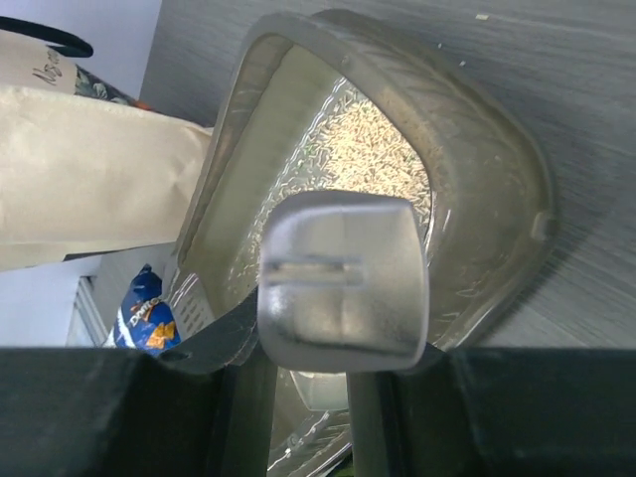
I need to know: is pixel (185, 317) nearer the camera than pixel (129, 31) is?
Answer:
Yes.
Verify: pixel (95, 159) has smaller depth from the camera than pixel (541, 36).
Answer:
No.
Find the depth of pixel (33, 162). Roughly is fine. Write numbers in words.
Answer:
Thirty-five centimetres.
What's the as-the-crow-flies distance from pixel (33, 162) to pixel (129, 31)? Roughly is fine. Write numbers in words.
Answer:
Thirty-eight centimetres.
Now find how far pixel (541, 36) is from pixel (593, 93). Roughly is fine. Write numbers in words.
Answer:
Five centimetres.
